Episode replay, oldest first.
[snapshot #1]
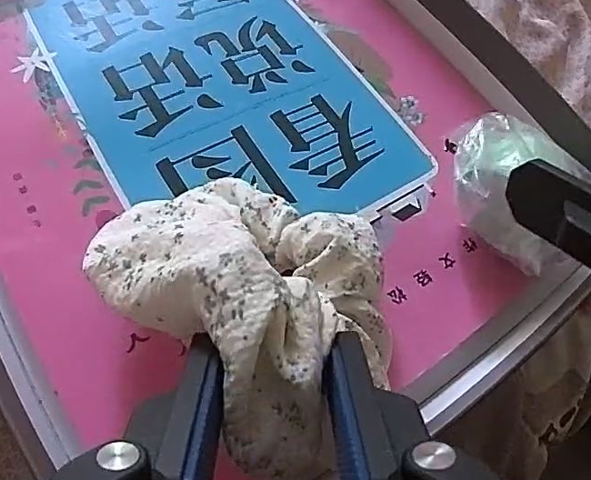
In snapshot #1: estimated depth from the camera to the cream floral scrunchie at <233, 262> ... 120 mm.
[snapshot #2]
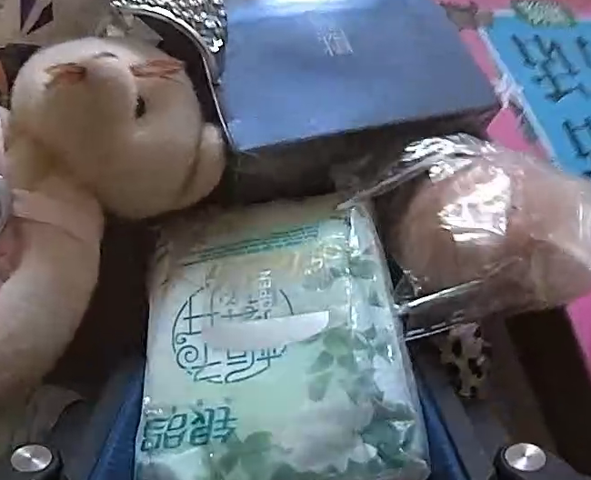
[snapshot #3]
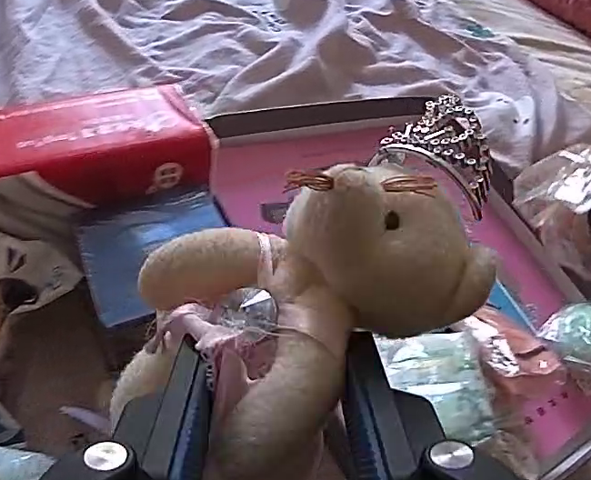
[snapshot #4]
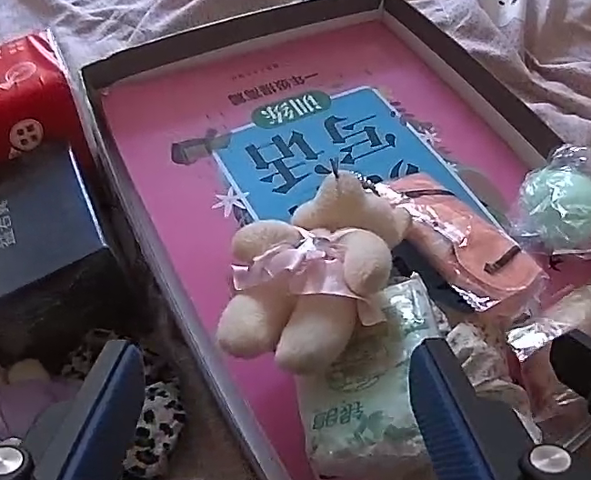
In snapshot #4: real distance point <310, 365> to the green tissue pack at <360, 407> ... 23 mm.
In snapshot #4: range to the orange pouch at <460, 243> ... 241 mm.
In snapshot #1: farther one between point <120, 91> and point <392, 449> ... Point <120, 91>.
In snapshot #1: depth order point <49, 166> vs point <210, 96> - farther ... Point <210, 96>.
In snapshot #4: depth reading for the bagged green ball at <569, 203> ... 251 mm.
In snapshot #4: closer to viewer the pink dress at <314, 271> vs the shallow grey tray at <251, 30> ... The pink dress.
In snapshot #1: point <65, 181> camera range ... 180 mm.
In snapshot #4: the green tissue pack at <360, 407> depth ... 184 mm.
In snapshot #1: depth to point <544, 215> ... 139 mm.
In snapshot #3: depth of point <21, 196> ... 248 mm.
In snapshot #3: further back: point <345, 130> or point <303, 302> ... Point <345, 130>.
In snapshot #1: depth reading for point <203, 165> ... 195 mm.
